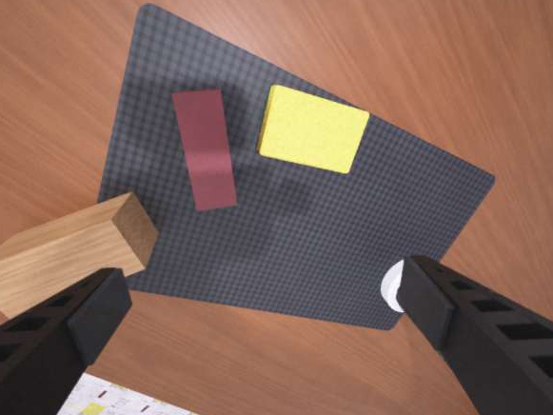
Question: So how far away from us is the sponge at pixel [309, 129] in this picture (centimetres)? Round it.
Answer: Roughly 25 cm from the viewpoint.

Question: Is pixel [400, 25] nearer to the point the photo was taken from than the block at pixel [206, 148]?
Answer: No.

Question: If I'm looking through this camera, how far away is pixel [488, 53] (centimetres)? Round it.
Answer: I'd say 28 cm.

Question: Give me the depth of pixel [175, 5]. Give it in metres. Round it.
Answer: 0.21 m.

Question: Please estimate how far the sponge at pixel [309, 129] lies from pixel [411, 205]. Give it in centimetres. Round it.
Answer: I get 19 cm.

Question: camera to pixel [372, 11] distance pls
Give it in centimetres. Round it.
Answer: The camera is 24 cm from pixel [372, 11].

